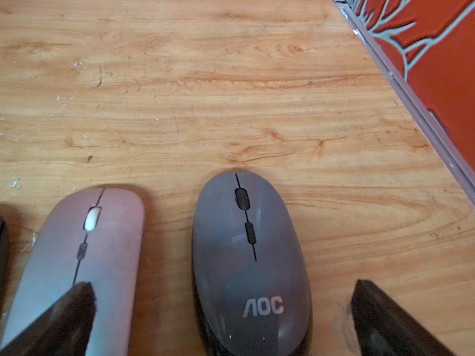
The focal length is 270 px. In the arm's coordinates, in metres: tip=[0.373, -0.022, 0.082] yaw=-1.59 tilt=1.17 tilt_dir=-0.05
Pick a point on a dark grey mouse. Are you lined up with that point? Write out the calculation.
Dark grey mouse: at (251, 267)
Where the gripper would land if lowered straight down: (219, 320)
Offset right in the picture ≈ 0.016 m
Offset up in the picture ≈ 0.022 m
Picture right, in the arm's axes = (cos(yaw), sin(yaw)) = (cos(-1.59), sin(-1.59)) = (-0.019, -1.000)
Picture up, in the arm's axes = (-sin(yaw), cos(yaw)) = (1.000, -0.019)
Move = offset right · picture right + offset up · picture up = 0.016 · (-0.019, -1.000) + 0.022 · (1.000, -0.019) = (0.022, -0.016) m
Goal = tip + move = (0.373, -0.022) + (0.022, -0.016) = (0.395, -0.038) m
Length of the move = √(0.022² + (-0.016)²) = 0.027 m
Lined up (within 0.02 m)? 0.027 ≥ 0.02, so no
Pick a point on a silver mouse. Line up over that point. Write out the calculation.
Silver mouse: at (91, 241)
Where the gripper would land if lowered straight down: (219, 320)
Offset right in the picture ≈ -0.070 m
Offset up in the picture ≈ 0.034 m
Picture right, in the arm's axes = (cos(yaw), sin(yaw)) = (cos(-1.59), sin(-1.59)) = (-0.019, -1.000)
Picture up, in the arm's axes = (-sin(yaw), cos(yaw)) = (1.000, -0.019)
Move = offset right · picture right + offset up · picture up = -0.070 · (-0.019, -1.000) + 0.034 · (1.000, -0.019) = (0.035, 0.069) m
Goal = tip + move = (0.373, -0.022) + (0.035, 0.069) = (0.408, 0.047) m
Length of the move = √(0.035² + 0.069²) = 0.077 m
Lined up before moving (within 0.02 m)? 0.077 ≥ 0.02, so no
